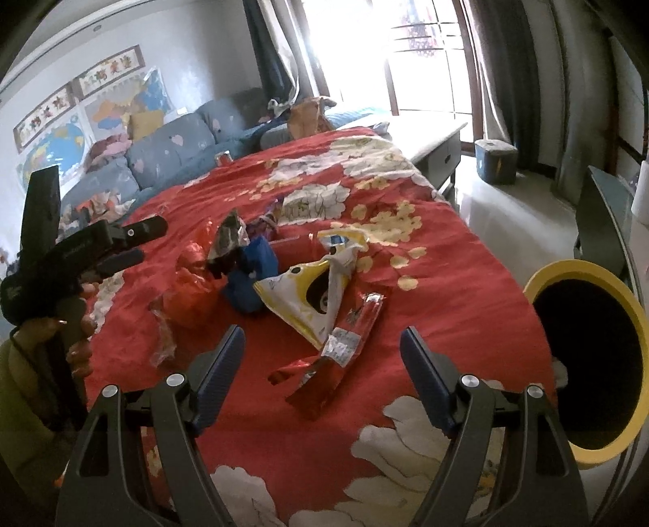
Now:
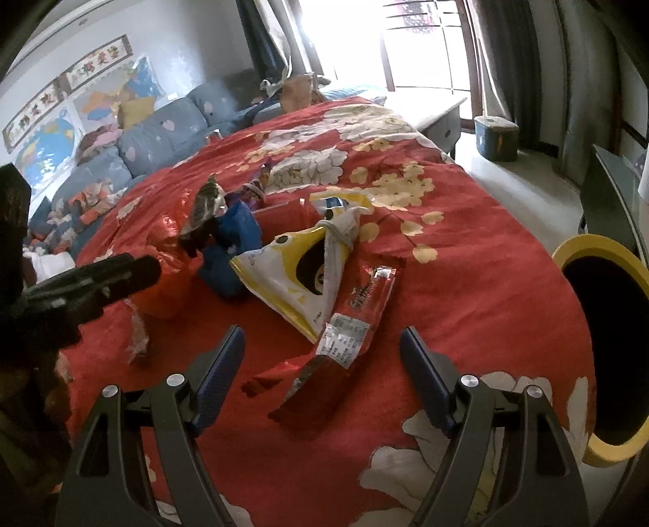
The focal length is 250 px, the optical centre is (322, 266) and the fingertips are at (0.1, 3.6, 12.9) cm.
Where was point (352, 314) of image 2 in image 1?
[348, 328]
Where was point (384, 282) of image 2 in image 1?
[374, 305]
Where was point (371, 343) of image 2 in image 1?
[362, 350]
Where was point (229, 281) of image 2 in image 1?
[250, 300]
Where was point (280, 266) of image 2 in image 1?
[294, 291]
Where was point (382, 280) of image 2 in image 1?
[372, 304]
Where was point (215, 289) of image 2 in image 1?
[237, 306]
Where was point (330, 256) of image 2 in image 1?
[333, 284]
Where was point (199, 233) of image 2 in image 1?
[225, 259]
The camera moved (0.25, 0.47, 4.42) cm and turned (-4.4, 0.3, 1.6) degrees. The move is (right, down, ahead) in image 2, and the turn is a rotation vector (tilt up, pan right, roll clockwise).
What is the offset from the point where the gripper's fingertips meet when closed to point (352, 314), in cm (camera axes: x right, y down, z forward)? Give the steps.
In image 1: (348, 328)
Lens distortion: small
With the camera's turn undone = (348, 328) rotated by (4.4, -0.3, -1.6) degrees = (348, 307)
Disparity in y = 307 - 314 = -7 px, too small to triangulate
Depth ~ 12.3 cm
Right of the camera = (x - centre x) * depth / focal length = (352 - 322) * 12.3 / 250 = 1.5 cm
Down from the camera = (y - centre y) * depth / focal length = (314 - 266) * 12.3 / 250 = 2.4 cm
From the fingertips = (right, down, depth) - fingertips = (1.5, 2.4, 12.3) - (0.1, 3.6, 12.9) = (1.4, -1.2, -0.6) cm
Would the fingertips close on that exact spot? maybe
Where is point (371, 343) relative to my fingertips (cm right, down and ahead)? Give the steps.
In image 1: (362, 350)
Lens distortion: too large to triangulate
Depth ~ 12.0 cm
Right of the camera ~ 2.5 cm
Down from the camera ~ 3.9 cm
From the fingertips = (right, down, depth) - fingertips = (2.5, 3.9, 12.0) - (0.1, 3.6, 12.9) = (2.4, 0.3, -0.9) cm
Would the fingertips close on that exact spot? maybe
